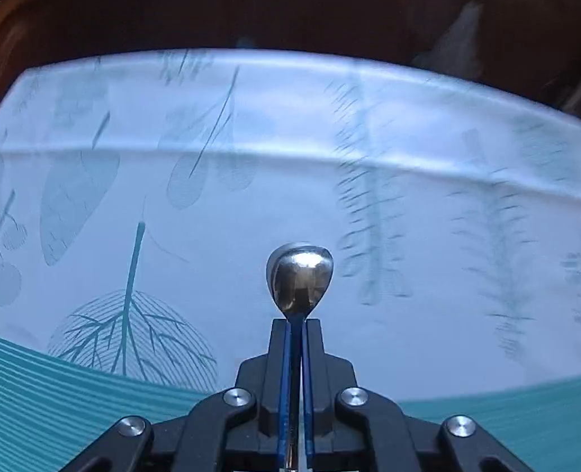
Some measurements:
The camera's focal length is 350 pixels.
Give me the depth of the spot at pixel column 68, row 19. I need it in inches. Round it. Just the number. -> 17
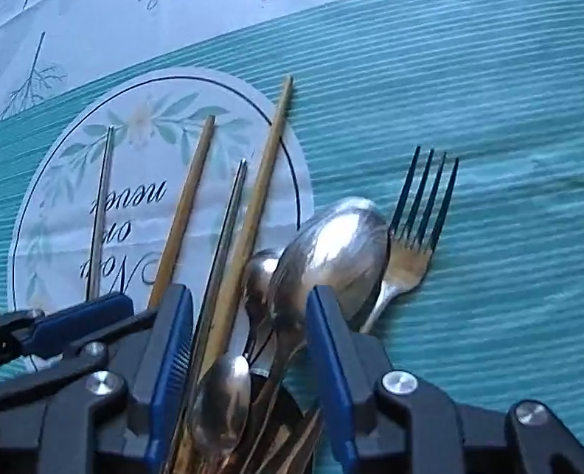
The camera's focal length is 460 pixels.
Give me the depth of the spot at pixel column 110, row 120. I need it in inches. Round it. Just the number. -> 10
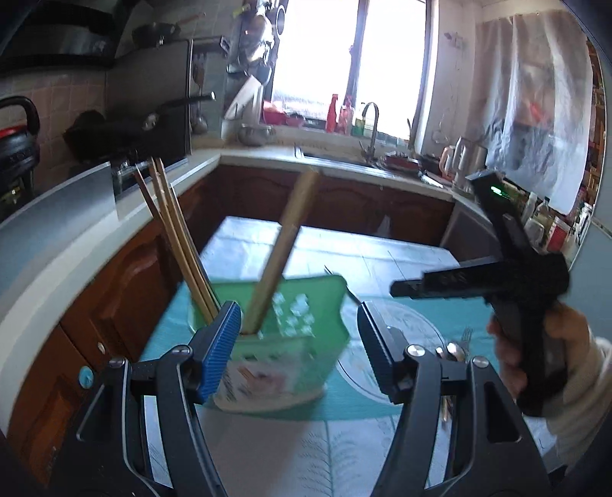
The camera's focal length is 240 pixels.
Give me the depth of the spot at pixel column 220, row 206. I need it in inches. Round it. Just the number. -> 38
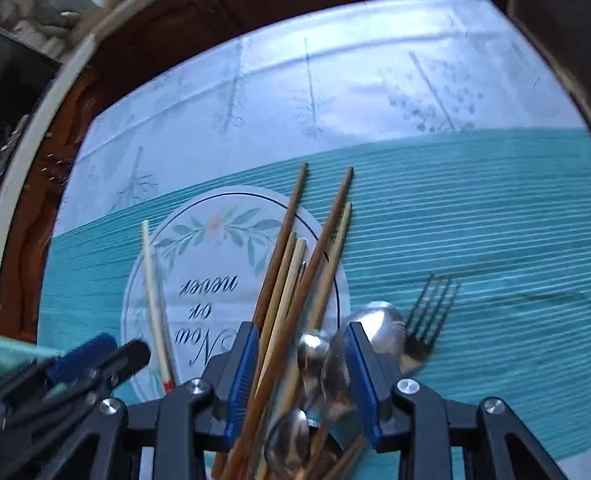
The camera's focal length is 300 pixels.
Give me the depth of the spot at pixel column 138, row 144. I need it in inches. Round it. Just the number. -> 13
